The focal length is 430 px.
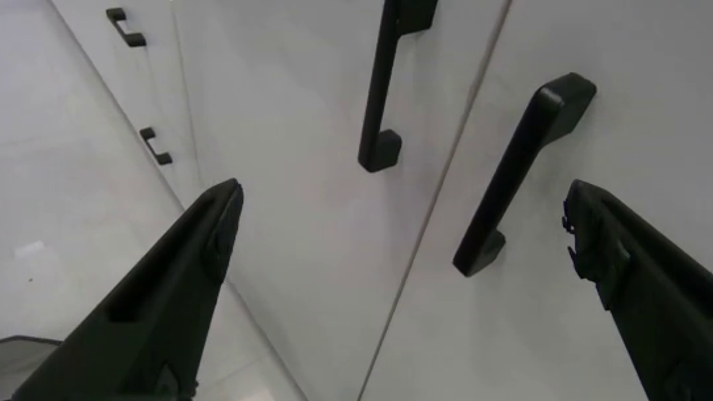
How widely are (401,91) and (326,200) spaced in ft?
0.45

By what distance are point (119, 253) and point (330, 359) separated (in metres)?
0.60

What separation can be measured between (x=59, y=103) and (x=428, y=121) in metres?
1.26

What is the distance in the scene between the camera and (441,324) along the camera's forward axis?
248mm

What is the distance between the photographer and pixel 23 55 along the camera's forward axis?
4.199 feet

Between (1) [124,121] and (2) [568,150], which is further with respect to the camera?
(1) [124,121]

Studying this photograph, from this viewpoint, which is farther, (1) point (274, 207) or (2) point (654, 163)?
(1) point (274, 207)

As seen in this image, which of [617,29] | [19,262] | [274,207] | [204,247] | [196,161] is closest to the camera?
[204,247]

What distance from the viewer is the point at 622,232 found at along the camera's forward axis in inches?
3.60

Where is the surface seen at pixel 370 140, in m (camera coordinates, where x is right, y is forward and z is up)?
(0.007, 0.214, 0.030)

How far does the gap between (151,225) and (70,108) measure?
0.48 m

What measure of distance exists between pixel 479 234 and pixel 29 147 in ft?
3.96

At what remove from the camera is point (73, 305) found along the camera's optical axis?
2.584ft

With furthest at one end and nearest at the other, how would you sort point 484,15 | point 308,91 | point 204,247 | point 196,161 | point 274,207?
1. point 196,161
2. point 274,207
3. point 308,91
4. point 484,15
5. point 204,247

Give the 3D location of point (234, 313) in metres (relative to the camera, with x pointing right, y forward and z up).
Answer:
(-0.219, 0.782, -0.205)

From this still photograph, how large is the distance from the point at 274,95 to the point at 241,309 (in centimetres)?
54.6

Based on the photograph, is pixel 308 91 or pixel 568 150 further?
pixel 308 91

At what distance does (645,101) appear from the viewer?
123mm

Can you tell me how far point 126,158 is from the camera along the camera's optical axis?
1.03m

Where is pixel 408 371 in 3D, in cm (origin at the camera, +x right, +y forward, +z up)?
(3.7, 30.5, -12.3)

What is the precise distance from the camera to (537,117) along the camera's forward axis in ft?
0.41

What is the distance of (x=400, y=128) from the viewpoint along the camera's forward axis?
0.22m

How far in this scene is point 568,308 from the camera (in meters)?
0.17
